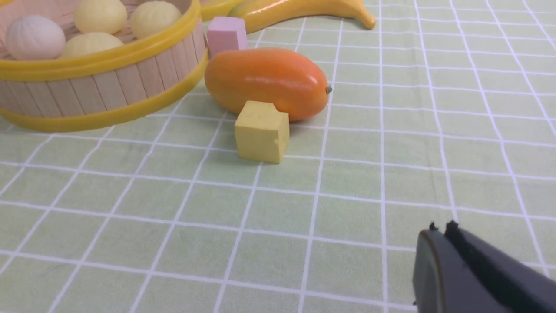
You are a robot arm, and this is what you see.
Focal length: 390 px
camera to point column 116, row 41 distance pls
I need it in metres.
0.355
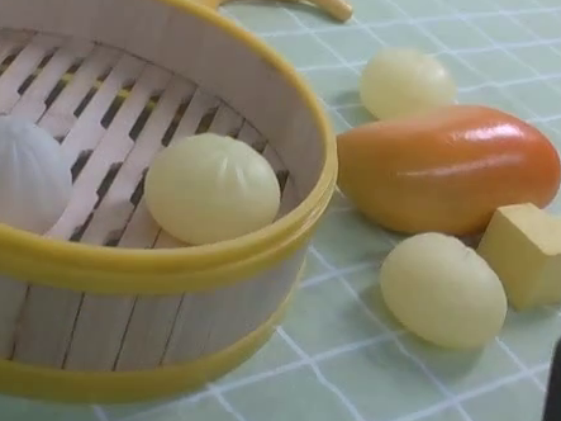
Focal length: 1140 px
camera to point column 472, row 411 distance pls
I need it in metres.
0.475
